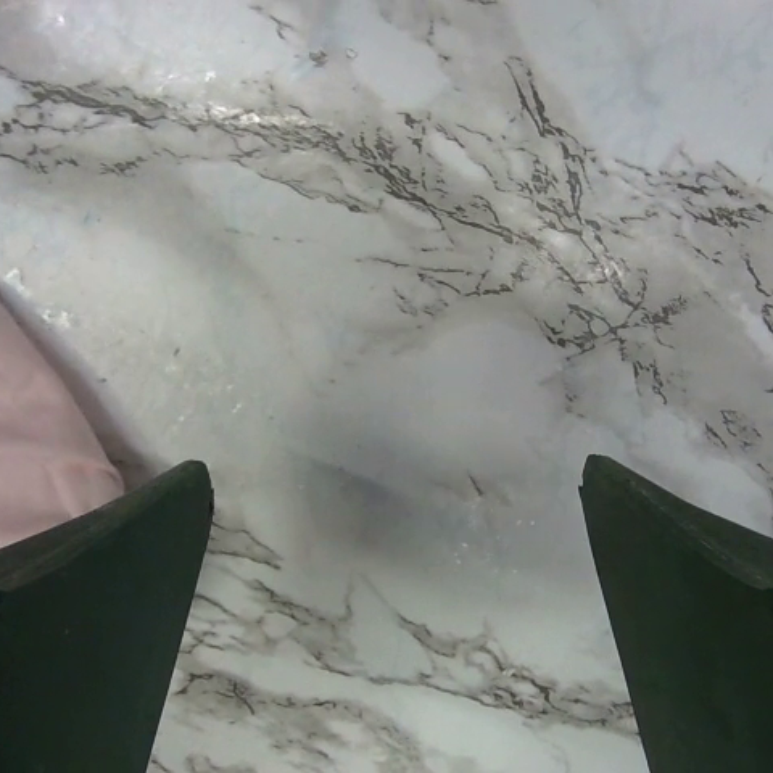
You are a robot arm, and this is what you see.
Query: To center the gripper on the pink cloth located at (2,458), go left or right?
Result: left
